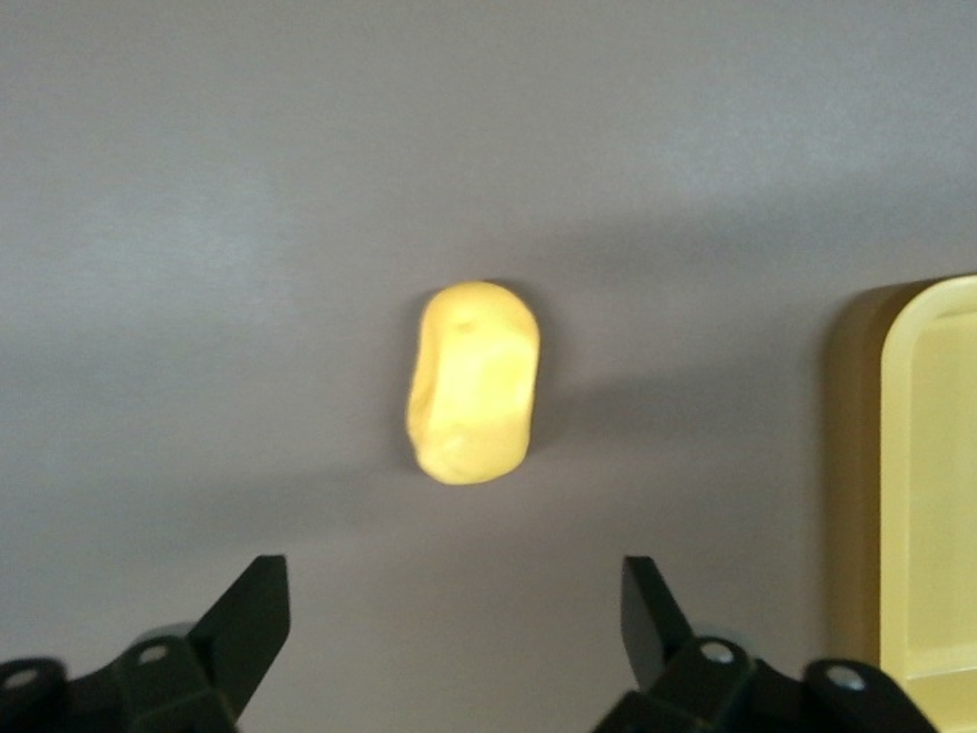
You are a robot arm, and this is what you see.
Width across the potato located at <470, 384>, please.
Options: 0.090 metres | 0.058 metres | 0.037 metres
0.058 metres
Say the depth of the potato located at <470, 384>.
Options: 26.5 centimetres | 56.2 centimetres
26.5 centimetres
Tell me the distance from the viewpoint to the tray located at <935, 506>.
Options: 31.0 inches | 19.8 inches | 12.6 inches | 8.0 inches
12.6 inches
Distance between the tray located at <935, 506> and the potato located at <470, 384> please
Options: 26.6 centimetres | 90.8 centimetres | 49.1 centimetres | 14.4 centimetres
26.6 centimetres
